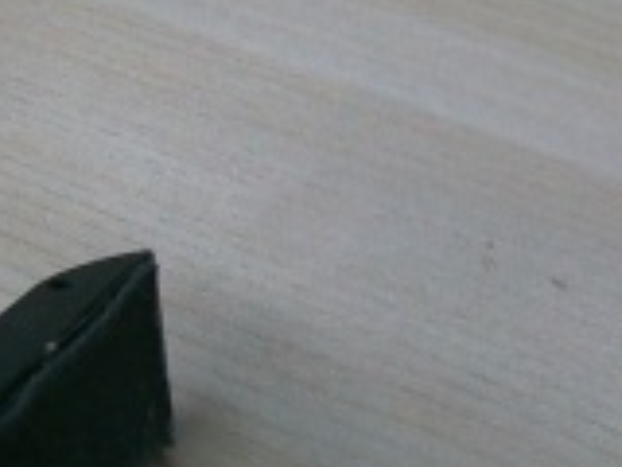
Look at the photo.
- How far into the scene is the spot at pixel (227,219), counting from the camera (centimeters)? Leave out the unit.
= 11.8
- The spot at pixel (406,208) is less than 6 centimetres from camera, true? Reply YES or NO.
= NO
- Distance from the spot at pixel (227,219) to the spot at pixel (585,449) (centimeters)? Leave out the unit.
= 5.6
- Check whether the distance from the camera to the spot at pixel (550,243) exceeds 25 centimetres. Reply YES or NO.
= NO
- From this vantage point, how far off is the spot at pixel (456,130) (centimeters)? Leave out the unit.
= 12.0
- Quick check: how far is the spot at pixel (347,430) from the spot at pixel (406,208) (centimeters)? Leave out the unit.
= 3.1
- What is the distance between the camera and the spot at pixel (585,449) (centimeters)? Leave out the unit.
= 9.6
